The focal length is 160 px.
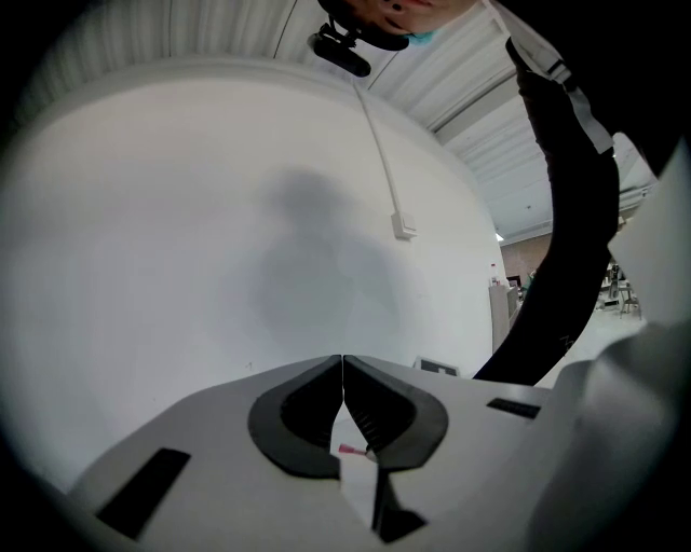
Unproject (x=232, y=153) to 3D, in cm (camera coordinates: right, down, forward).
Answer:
(-31.5, -34.4, 34.2)

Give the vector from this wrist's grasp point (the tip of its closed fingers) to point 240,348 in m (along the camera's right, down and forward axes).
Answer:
(-0.224, 0.100, 0.178)

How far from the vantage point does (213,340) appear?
0.265m

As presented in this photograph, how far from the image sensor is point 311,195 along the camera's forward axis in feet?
1.445

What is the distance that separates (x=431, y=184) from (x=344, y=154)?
25.74 inches

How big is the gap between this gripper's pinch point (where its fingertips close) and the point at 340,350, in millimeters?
320

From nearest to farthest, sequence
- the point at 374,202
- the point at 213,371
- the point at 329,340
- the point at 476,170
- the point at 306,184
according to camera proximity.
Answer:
the point at 213,371
the point at 329,340
the point at 306,184
the point at 374,202
the point at 476,170

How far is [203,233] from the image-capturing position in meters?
0.289

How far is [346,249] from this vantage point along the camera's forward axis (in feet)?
1.514

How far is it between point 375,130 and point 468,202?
1.151 metres

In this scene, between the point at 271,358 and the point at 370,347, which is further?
the point at 370,347

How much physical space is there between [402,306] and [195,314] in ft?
1.859

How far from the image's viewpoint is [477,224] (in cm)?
126.9

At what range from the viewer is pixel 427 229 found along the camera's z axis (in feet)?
2.356

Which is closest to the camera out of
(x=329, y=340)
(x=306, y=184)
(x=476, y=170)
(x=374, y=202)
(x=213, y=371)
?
(x=213, y=371)

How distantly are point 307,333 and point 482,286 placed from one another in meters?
1.307

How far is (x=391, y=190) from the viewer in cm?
63.9

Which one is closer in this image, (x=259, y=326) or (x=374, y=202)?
(x=259, y=326)

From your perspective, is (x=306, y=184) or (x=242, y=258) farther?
(x=306, y=184)

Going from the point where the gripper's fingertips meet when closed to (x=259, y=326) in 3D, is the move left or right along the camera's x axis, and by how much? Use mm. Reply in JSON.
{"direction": "left", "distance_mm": 189}

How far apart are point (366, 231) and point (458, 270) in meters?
0.665

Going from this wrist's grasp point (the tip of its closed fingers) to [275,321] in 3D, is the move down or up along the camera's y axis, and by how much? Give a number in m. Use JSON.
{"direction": "down", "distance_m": 0.050}

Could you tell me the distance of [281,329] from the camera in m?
0.338

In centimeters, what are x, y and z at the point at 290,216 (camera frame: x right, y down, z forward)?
(-13.9, -15.4, 39.9)

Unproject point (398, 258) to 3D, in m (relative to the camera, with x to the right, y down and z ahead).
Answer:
(0.197, -0.061, 0.569)

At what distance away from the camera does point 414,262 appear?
610 mm

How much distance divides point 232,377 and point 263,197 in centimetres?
42.9
